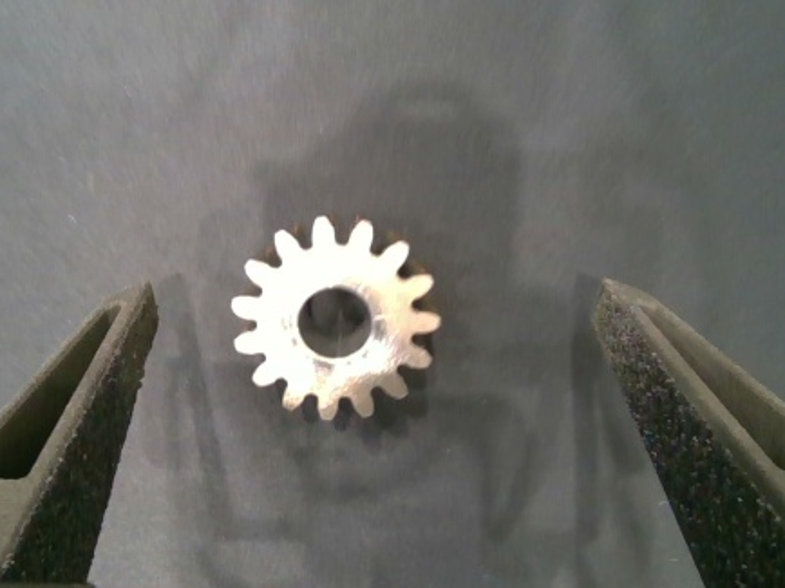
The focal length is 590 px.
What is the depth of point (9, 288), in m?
0.15
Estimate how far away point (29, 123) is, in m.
0.14
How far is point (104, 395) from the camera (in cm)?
9.6
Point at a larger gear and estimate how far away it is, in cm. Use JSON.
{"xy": [335, 265], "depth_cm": 12.8}
